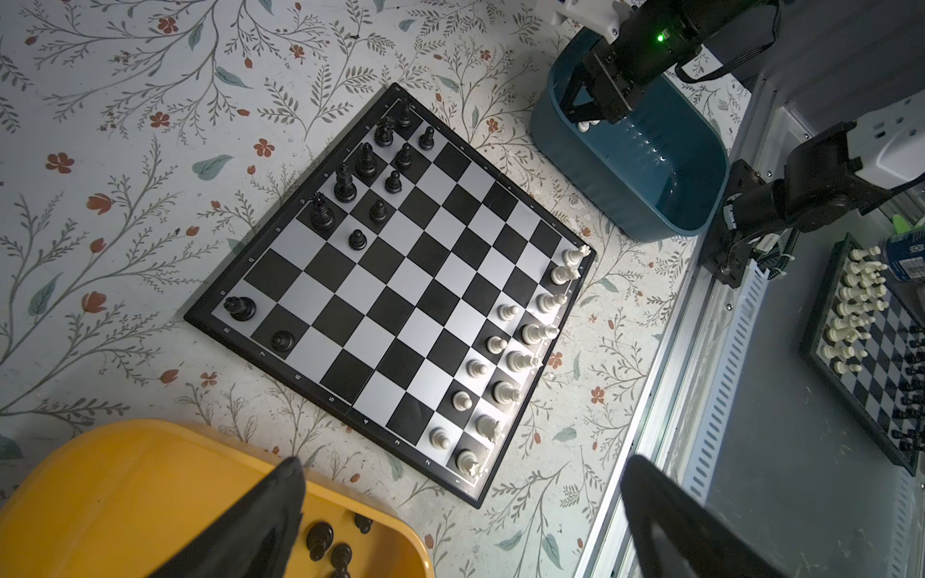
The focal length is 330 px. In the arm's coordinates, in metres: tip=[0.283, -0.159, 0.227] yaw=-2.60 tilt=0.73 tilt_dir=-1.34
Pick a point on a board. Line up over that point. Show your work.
Board: pixel (387, 311)
Spot straight below the gripper: (398, 405)
Offset right in the image ≈ -0.013 m
Offset up in the image ≈ 0.077 m
Image right, in the arm's axes = (cos(yaw), sin(yaw)) = (cos(-2.60), sin(-2.60)) = (-0.857, -0.516)
Image up, in the arm's axes = (-sin(yaw), cos(yaw)) = (0.516, -0.857)
Move = offset right × image right + offset up × image up = -0.013 × (-0.857, -0.516) + 0.077 × (0.516, -0.857) = (0.051, -0.059) m
New position = tip + move = (0.283, -0.159) + (0.051, -0.059) = (0.334, -0.218) m
Distance to move = √(0.051² + (-0.059)²) = 0.078 m
Lined up already (within 0.02 m)? 0.078 ≥ 0.02, so no
